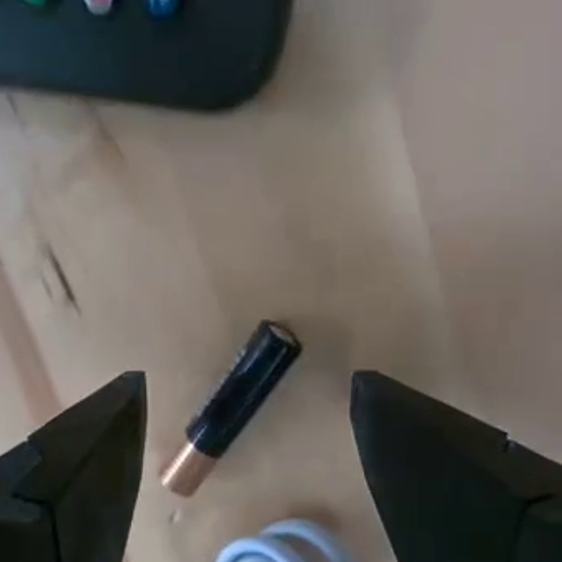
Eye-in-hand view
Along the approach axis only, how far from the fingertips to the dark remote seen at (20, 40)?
10 mm
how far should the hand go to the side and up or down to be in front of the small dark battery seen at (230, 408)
5 mm to the left; 5 mm down
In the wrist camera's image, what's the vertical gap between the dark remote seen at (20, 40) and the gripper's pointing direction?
67 mm up
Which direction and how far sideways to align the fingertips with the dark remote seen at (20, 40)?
44 mm to the left
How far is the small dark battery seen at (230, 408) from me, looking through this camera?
115 mm
